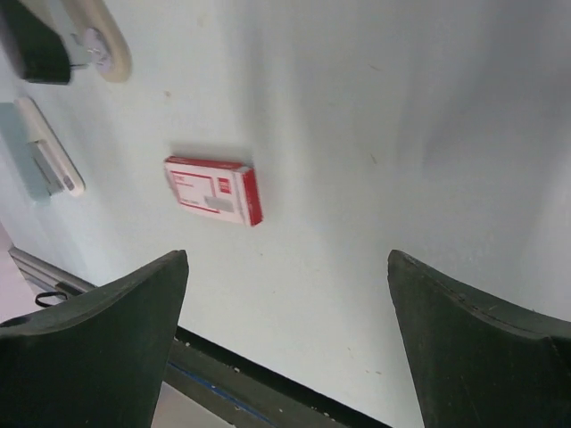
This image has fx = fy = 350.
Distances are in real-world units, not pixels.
**Question:** how far the spot at pixel x=439, y=172 from the spot at pixel x=165, y=70
**Answer:** 17 cm

**Question:** how far the spot at pixel x=150, y=411 from the spot at pixel x=286, y=44
**Answer:** 16 cm

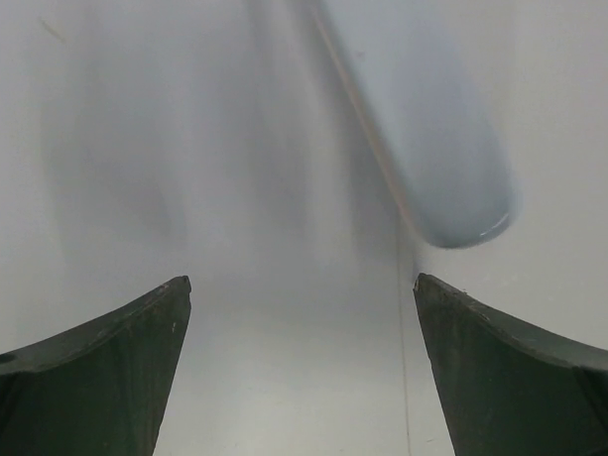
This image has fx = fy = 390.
**Question:** how far the spot at pixel x=340, y=79 from the spot at pixel x=344, y=18
**Answer:** 2 cm

**Question:** how far the spot at pixel x=228, y=212 from the spot at pixel x=124, y=88
**Answer:** 7 cm

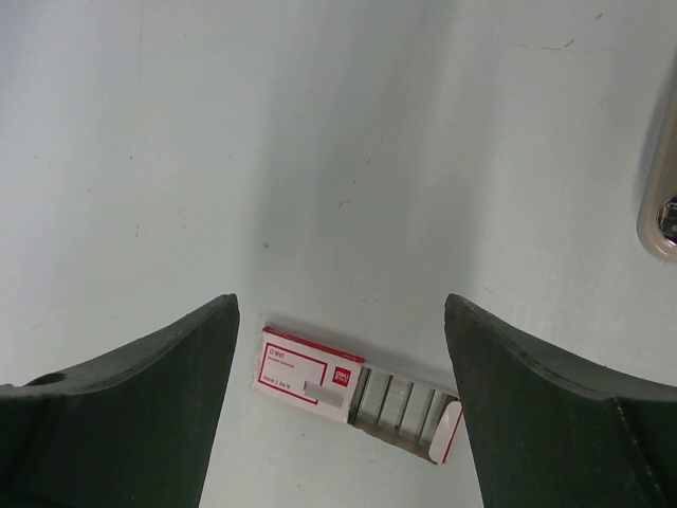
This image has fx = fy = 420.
**Question:** how far the spot at pixel x=318, y=202 from the spot at pixel x=87, y=181
**Answer:** 19 cm

**Question:** how far the spot at pixel x=273, y=232 from the spot at pixel x=401, y=313
**Answer:** 10 cm

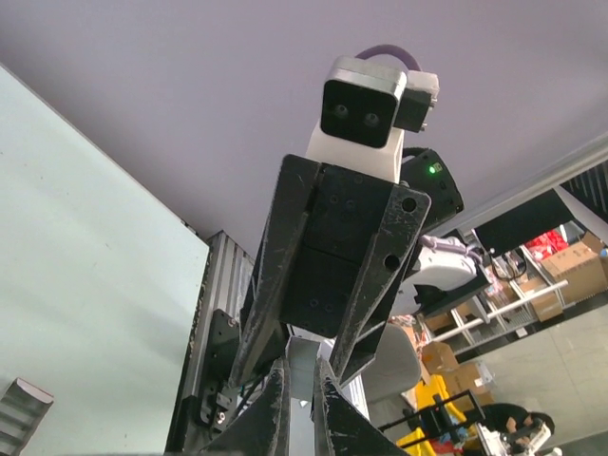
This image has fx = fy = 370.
**Question:** how far the spot at pixel x=183, y=394 from the spot at pixel x=36, y=310
**Answer:** 20 cm

**Question:** how far the spot at pixel x=274, y=18 from the spot at pixel x=563, y=434
**Answer:** 413 cm

